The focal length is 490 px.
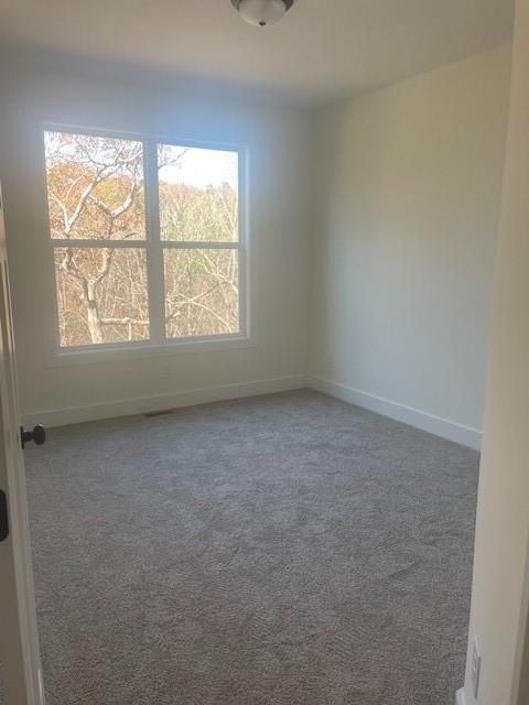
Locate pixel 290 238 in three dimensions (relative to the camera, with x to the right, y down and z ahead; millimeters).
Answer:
(258, -1138, 4934)

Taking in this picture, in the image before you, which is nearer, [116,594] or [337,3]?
[116,594]

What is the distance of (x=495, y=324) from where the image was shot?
3.89 feet

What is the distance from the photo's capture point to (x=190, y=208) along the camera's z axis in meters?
4.44

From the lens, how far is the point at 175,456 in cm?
343

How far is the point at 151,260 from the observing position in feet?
14.1

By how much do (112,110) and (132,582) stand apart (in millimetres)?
3466

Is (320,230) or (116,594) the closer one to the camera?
(116,594)

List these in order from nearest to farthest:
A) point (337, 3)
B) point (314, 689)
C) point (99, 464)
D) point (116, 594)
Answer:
1. point (314, 689)
2. point (116, 594)
3. point (337, 3)
4. point (99, 464)

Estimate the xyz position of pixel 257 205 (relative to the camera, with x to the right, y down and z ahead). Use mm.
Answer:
(-68, -1396, 4691)

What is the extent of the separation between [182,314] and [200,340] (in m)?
0.30

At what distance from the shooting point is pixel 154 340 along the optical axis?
174 inches

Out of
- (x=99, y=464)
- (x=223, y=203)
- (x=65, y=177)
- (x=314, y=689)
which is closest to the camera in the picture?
(x=314, y=689)

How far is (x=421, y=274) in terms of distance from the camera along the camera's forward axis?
389 cm

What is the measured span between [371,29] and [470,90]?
0.91m

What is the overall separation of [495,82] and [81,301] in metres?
3.41

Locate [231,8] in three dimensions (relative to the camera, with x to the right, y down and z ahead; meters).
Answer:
(-0.17, -1.85, 2.65)

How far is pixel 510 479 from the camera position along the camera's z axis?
3.36ft

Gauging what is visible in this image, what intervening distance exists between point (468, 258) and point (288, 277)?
6.25 ft

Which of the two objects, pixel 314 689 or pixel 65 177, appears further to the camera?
pixel 65 177

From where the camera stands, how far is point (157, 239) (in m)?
4.29

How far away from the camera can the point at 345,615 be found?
6.22 ft

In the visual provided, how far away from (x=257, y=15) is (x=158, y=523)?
2.68 m
